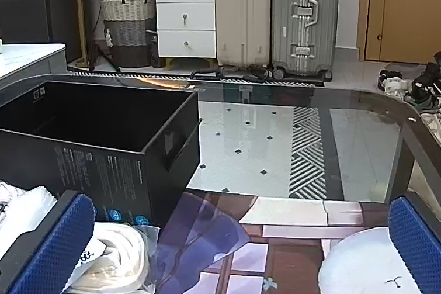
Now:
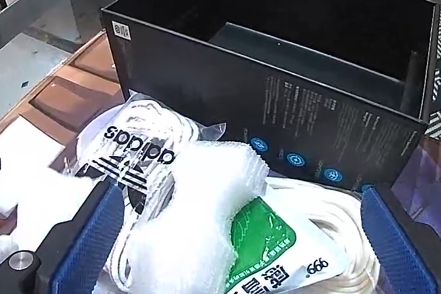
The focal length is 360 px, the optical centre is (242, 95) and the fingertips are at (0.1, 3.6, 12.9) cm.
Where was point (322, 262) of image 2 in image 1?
[92, 254]
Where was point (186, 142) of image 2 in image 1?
[14, 197]
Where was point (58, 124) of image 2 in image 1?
out of view
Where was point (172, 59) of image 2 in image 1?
[14, 154]
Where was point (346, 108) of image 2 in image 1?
[97, 157]
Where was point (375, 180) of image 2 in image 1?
[140, 211]
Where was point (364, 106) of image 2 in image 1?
[105, 152]
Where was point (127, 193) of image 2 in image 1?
out of view
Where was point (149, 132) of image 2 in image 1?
out of view
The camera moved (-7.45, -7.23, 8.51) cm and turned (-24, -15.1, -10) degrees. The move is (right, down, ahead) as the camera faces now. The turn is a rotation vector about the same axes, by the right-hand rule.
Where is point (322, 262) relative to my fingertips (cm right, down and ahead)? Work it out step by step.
Match in image 1: (92, 254)
Lens distortion: large, but it mostly cancels out here
Without the rotation = (92, 254) rotated by (24, 15.1, 10) degrees = (193, 73)
Disparity in y = 73 - 262 = -189 px
Pixels from centre = 73 - 95 = -22 px
Depth = (focal length × move down - pixels from centre × move ahead) / disparity = (360 × (-7.23) - (-22) × 8.51) / (-189) = (-2602.8 - (-187.22)) / (-189) = -2415.58 / (-189) = 12.8 cm
Right of the camera ≈ 3.1 cm
Down from the camera ≈ 6.6 cm
From the fingertips = (right, down, depth) - fingertips = (3.1, 6.6, 12.8) - (0.1, 3.6, 12.9) = (3.0, 3.0, -0.1) cm
Between the fingers? no
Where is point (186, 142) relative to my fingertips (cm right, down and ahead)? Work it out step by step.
Match in image 1: (14, 197)
Lens distortion: too large to triangulate
Estimated depth ≈ 17.7 cm
Right of the camera = (x - centre x) × depth / focal length = (186 - 242) × 17.7 / 360 = -2.8 cm
Down from the camera = (y - centre y) × depth / focal length = (142 - 95) × 17.7 / 360 = 2.3 cm
From the fingertips = (right, down, depth) - fingertips = (-2.8, 2.3, 17.7) - (0.1, 3.6, 12.9) = (-2.9, -1.3, 4.8) cm
Between the fingers? no
